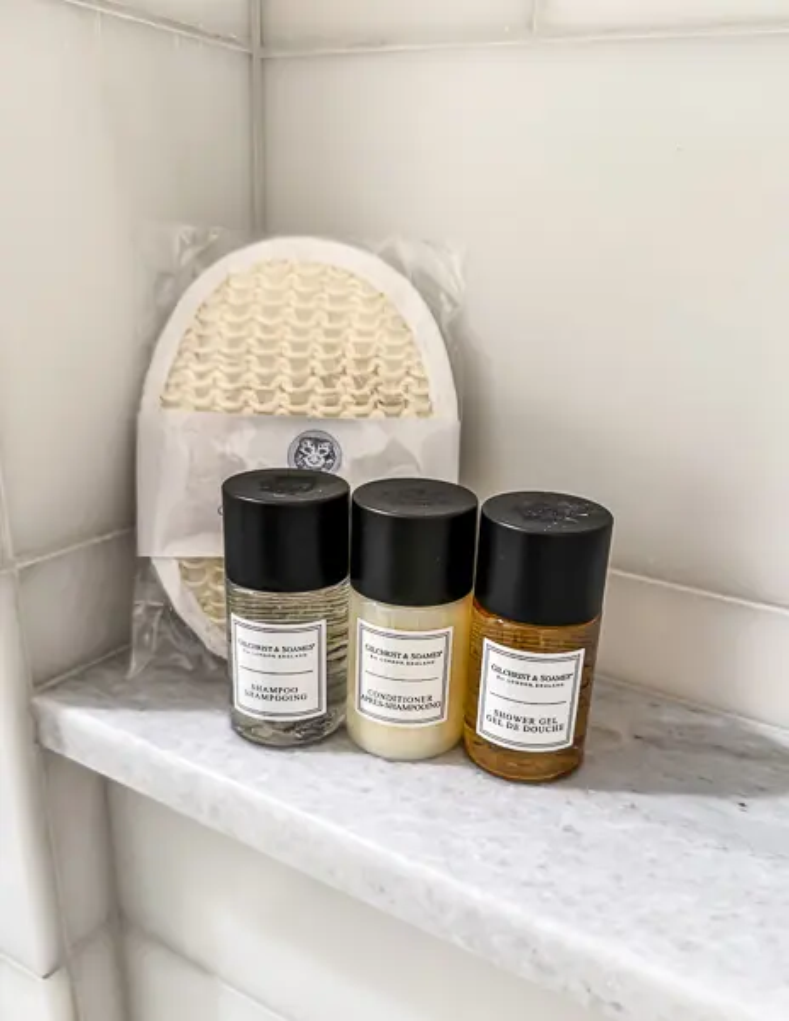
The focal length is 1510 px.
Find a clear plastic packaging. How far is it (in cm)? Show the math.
Location: (259, 441)
Edges: (130, 673), (402, 240)
Span in the image = √((402 - 130)² + (673 - 240)²) = 511 px
Real span ≈ 16.7 cm
Distance from the camera = focal length · real span / span in the image = 1510 · 16.7 / 511 = 49.3 cm
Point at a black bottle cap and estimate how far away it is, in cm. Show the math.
Location: (543, 558)
Edges: (478, 557), (607, 558)
Span in the image = √((607 - 478)² + (558 - 557)²) = 129 px
Real span ≈ 3.6 cm
Distance from the camera = focal length · real span / span in the image = 1510 · 3.6 / 129 = 42.1 cm
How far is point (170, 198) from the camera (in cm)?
49.9
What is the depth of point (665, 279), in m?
0.456
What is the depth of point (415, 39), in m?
0.483
